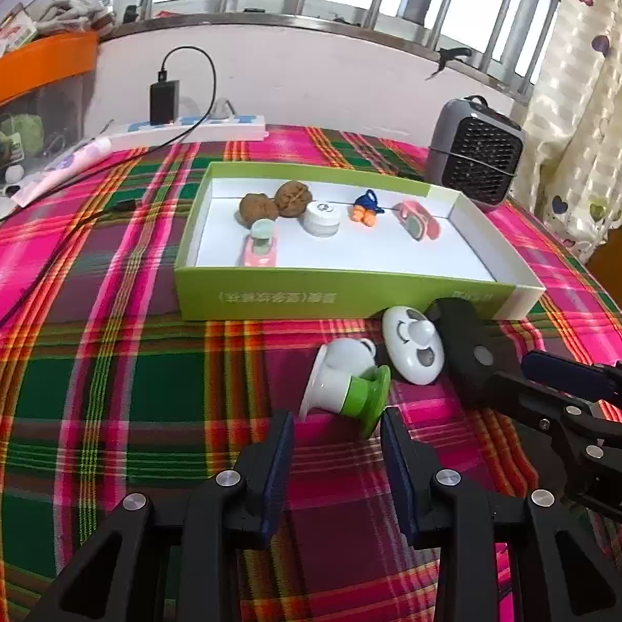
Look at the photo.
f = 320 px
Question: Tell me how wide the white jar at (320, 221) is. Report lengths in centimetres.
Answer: 2.6

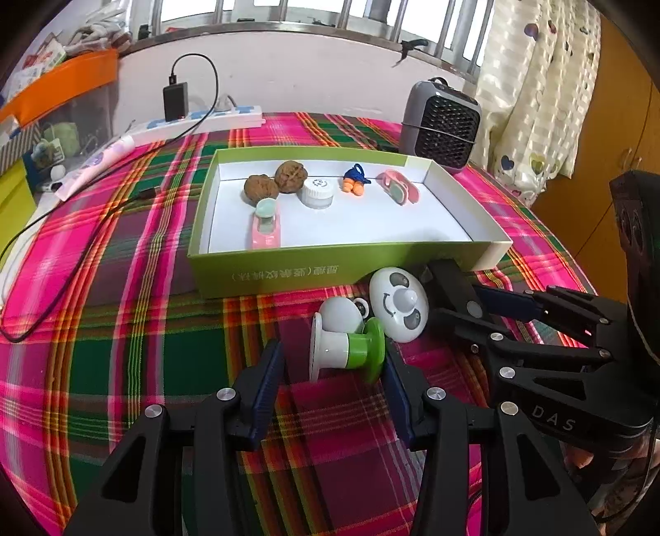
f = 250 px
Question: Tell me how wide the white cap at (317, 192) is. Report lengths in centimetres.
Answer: 2.7

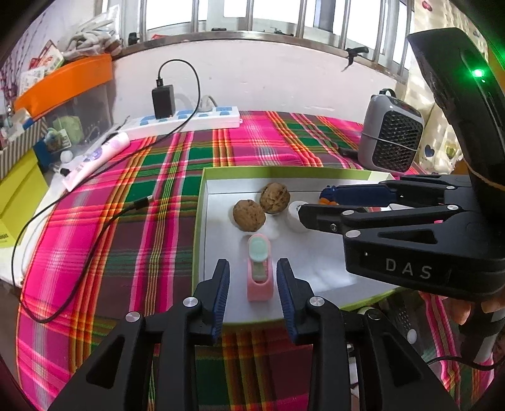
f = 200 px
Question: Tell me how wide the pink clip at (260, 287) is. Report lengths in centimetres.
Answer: 1.7

